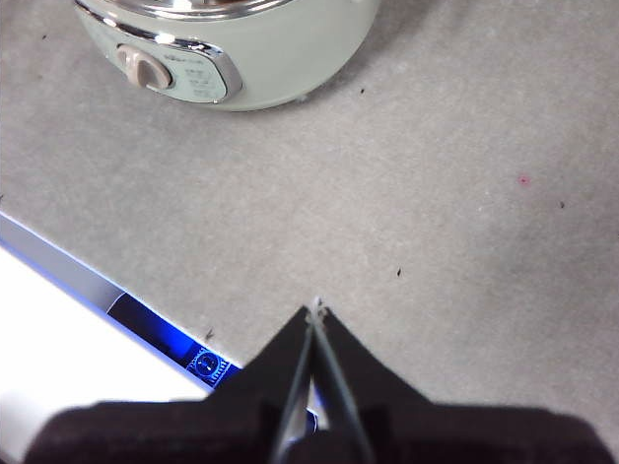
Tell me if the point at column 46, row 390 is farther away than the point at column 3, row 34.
No
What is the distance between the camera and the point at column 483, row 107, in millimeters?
Around 391mm
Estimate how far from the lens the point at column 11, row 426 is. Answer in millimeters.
Around 359mm
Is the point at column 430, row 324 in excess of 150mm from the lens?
Yes
